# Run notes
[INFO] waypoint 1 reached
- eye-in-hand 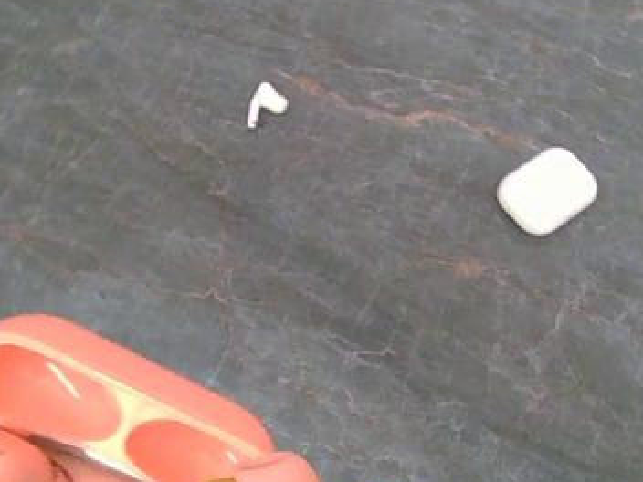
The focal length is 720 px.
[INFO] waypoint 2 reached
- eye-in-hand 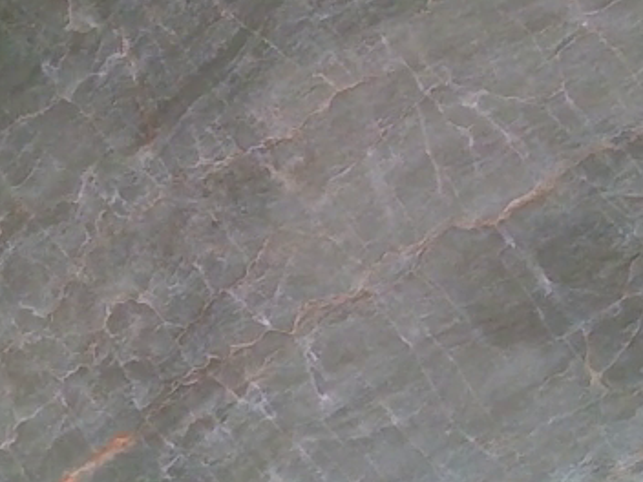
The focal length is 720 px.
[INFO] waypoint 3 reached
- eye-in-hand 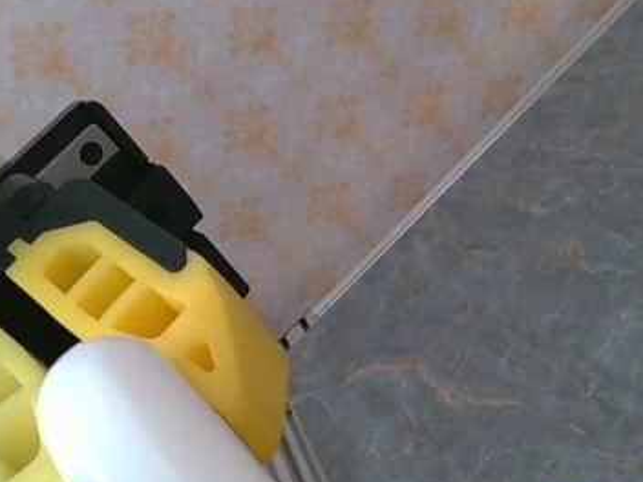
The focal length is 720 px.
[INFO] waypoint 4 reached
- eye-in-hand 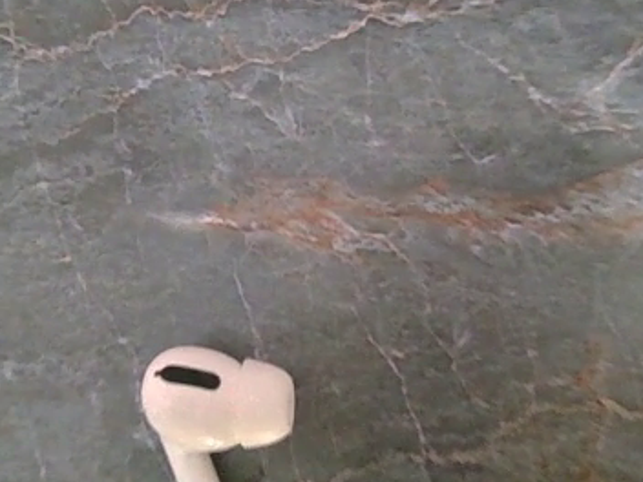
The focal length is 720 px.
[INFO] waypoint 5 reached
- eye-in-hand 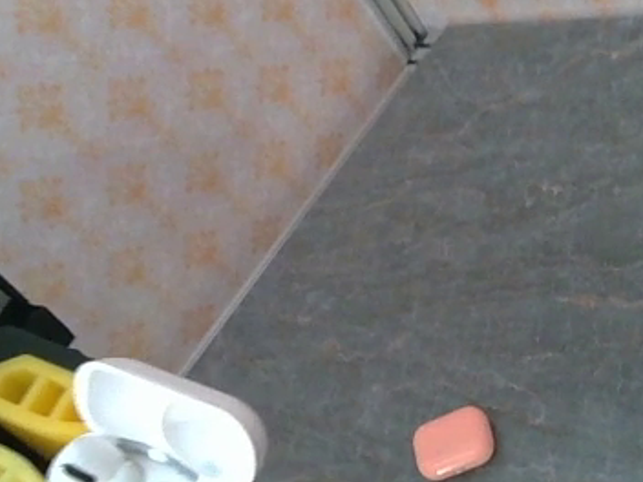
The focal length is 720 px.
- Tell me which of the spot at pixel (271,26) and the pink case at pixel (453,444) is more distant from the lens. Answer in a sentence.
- Comparing how far the spot at pixel (271,26) and the pink case at pixel (453,444) are from the camera, the farther is the spot at pixel (271,26).
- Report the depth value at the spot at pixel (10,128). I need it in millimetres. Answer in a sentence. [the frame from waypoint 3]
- The estimated depth of the spot at pixel (10,128) from the camera is 634 mm.
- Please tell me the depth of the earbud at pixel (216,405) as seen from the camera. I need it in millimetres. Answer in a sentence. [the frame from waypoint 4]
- The earbud at pixel (216,405) lies at roughly 103 mm from the camera.
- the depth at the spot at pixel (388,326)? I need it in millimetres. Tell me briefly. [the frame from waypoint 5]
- The spot at pixel (388,326) sits 648 mm from the camera.
